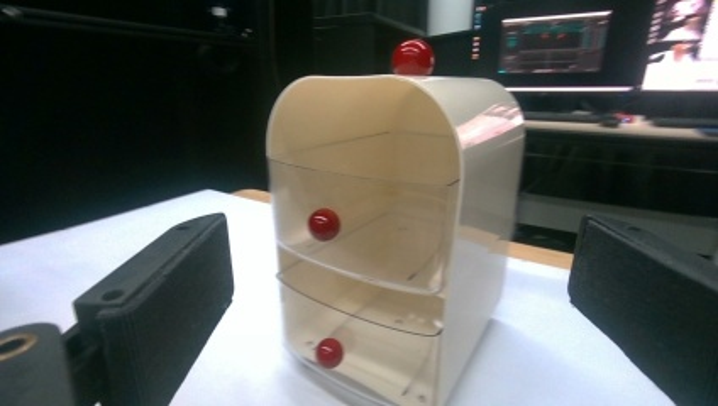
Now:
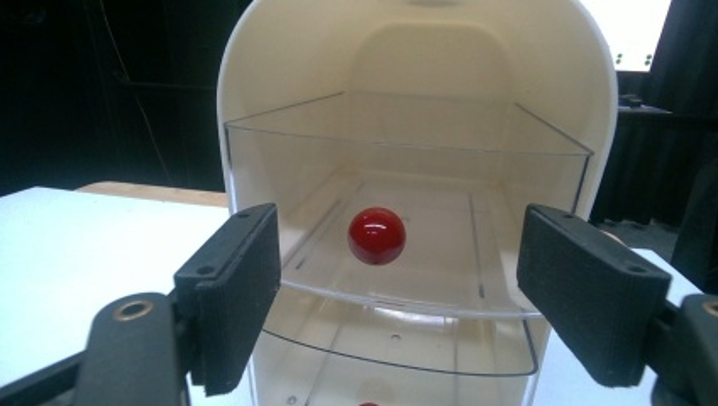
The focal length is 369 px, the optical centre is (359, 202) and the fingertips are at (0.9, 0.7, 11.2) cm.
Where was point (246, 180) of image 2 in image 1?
[283, 193]
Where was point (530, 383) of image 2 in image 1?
[436, 344]
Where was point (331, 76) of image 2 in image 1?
[372, 122]
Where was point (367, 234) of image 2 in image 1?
[315, 222]
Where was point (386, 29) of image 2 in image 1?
[415, 88]
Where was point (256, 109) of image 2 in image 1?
[296, 147]
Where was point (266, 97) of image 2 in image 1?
[305, 139]
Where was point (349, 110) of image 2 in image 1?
[392, 145]
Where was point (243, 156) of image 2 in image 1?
[283, 179]
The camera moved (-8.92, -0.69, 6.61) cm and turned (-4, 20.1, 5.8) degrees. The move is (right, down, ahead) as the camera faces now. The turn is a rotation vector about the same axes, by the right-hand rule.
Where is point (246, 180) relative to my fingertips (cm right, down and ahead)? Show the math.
In image 1: (283, 193)
Lens distortion: small
Without the rotation = (283, 193) rotated by (4, -20.1, -5.8) degrees = (128, 180)
Shift in x = 128 - 246 = -118 px
Pixels from centre = 128 - 359 = -231 px
Depth = (focal length × move right - pixels from centre × move ahead) / shift = (369 × (-8.92) - (-231) × 6.61) / (-118) = (-3291.48 - (-1526.91)) / (-118) = -1764.57 / (-118) = 15.0 cm
Right of the camera = (x - centre x) × depth / focal length = (246 - 359) × 15.0 / 369 = -4.6 cm
Down from the camera = (y - centre y) × depth / focal length = (180 - 202) × 15.0 / 369 = -0.9 cm
From the fingertips = (right, down, depth) - fingertips = (-4.6, -0.9, 15.0) - (0.9, 0.7, 11.2) = (-5.5, -1.6, 3.8) cm
Would the fingertips close on that exact spot? no
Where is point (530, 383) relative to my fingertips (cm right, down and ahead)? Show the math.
In image 1: (436, 344)
Lens distortion: small
Without the rotation = (436, 344) rotated by (4, -20.1, -5.8) degrees = (317, 311)
Shift in x = 317 - 530 = -213 px
Pixels from centre = 317 - 359 = -42 px
Depth = (focal length × move right - pixels from centre × move ahead) / shift = (369 × (-8.92) - (-42) × 6.61) / (-213) = (-3291.48 - (-277.62)) / (-213) = -3013.86 / (-213) = 14.1 cm
Right of the camera = (x - centre x) × depth / focal length = (530 - 359) × 14.1 / 369 = 6.5 cm
Down from the camera = (y - centre y) × depth / focal length = (383 - 202) × 14.1 / 369 = 6.9 cm
From the fingertips = (right, down, depth) - fingertips = (6.5, 6.9, 14.1) - (0.9, 0.7, 11.2) = (5.6, 6.2, 2.9) cm
Would the fingertips close on that exact spot? no
